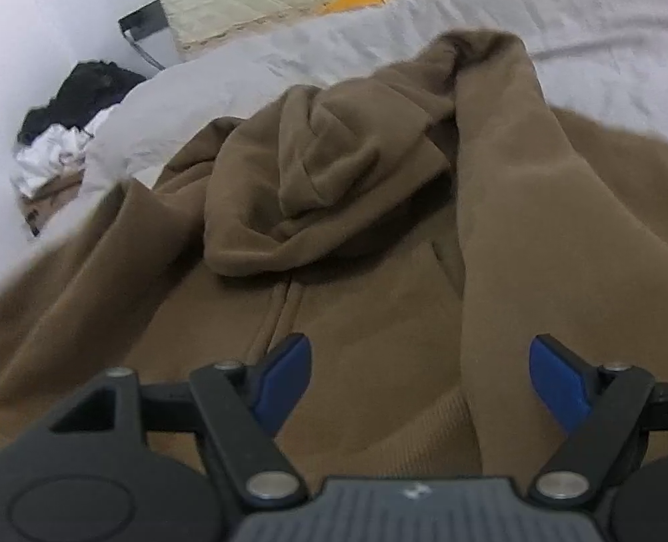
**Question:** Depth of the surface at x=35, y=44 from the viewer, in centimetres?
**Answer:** Relative to the camera, the surface at x=35, y=44 sits at a depth of 125.5 centimetres.

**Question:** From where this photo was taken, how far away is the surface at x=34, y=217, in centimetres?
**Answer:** The surface at x=34, y=217 appears at a camera distance of 117.7 centimetres.

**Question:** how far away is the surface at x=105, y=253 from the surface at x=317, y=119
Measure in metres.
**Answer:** Taking depth into account, the surface at x=317, y=119 and the surface at x=105, y=253 are 0.213 metres apart.

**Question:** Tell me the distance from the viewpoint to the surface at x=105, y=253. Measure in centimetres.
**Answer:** In camera coordinates, the surface at x=105, y=253 has a depth of 39.7 centimetres.

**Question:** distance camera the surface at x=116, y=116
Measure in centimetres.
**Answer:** The surface at x=116, y=116 appears at a camera distance of 99.8 centimetres.

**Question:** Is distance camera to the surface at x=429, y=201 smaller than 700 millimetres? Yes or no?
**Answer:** yes

